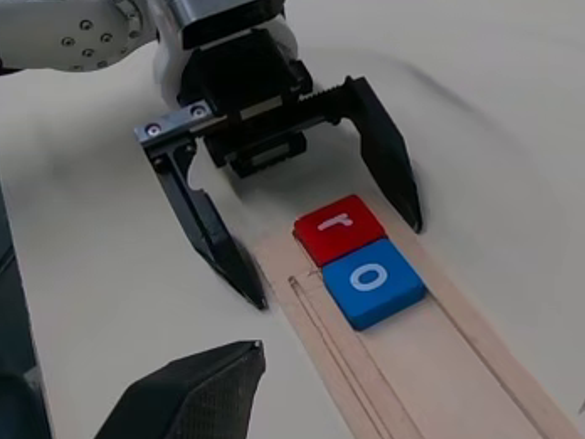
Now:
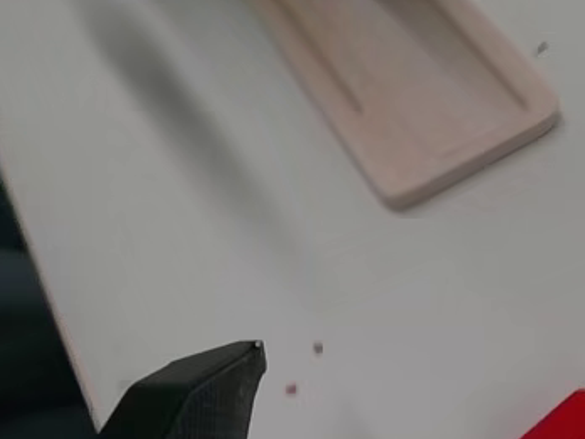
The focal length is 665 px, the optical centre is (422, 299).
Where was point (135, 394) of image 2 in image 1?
on the gripper
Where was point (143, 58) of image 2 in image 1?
hidden
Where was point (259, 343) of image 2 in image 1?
on the gripper
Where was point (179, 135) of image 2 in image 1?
out of view
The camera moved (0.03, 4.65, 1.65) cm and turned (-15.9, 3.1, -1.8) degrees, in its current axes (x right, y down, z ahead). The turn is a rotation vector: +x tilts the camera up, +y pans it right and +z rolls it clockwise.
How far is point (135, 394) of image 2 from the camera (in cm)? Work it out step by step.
Match in image 1: it moves with the camera, so can't triangulate
Depth ≈ 7.7 cm
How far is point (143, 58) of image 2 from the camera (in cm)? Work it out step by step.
Match in image 1: hidden, so can't triangulate
Depth ≈ 22.4 cm
